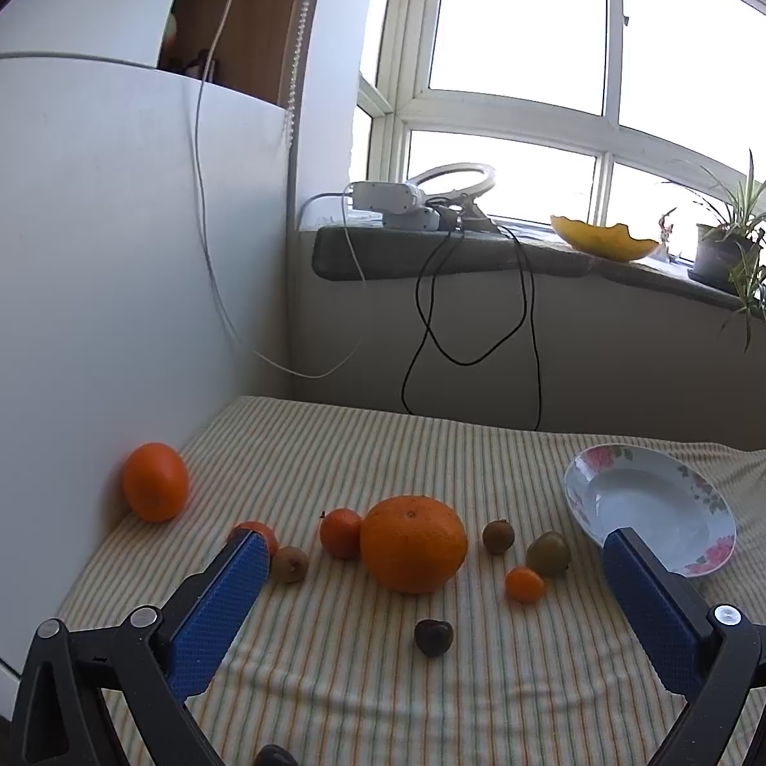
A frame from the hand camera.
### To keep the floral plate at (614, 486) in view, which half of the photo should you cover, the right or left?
Left

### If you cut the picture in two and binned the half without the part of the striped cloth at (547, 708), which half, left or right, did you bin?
Left

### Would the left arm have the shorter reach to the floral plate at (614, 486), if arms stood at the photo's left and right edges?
No

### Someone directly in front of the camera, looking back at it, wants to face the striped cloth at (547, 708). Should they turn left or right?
Left

